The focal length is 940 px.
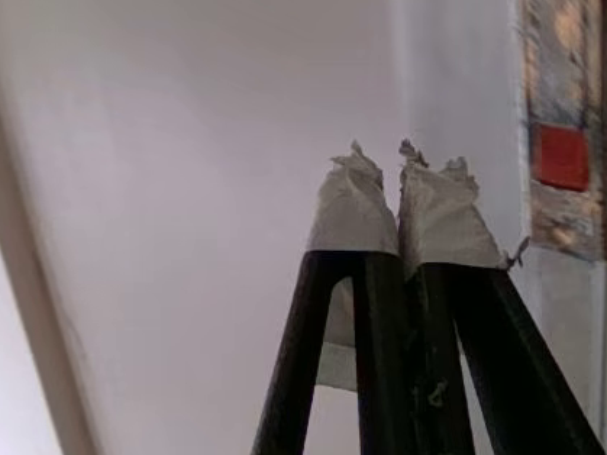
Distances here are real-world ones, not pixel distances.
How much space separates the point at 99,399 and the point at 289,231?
44.0cm

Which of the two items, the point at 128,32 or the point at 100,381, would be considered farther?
the point at 100,381

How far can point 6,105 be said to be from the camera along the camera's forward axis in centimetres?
85.5

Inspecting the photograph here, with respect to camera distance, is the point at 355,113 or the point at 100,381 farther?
the point at 100,381

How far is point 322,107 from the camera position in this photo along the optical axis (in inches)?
22.44

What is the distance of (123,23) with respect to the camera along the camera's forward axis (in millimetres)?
674

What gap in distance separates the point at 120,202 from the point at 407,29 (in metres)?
0.361

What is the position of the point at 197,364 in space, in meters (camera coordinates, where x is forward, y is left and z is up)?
(0.811, 0.091, -0.118)

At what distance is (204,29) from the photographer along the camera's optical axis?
61.5cm

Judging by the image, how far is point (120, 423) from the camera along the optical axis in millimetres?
972

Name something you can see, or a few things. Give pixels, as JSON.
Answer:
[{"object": "small red latch", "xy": [561, 155]}]

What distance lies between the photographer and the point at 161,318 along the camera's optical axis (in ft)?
2.682

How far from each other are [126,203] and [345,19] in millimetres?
319

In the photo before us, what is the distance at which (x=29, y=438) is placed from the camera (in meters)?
1.077

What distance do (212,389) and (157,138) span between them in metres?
0.231

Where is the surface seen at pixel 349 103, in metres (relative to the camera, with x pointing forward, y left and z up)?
(0.553, -0.027, 0.073)

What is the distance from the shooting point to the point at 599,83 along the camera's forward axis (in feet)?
1.351
